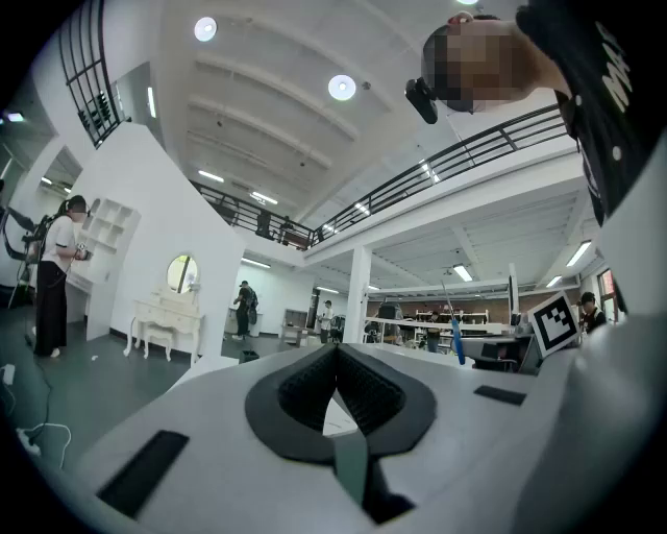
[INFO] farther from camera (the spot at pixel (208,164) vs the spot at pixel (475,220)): The spot at pixel (208,164)
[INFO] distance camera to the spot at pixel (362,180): 578cm
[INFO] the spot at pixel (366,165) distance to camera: 380cm
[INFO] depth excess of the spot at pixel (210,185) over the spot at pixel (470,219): 417cm
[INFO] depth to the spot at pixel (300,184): 613cm
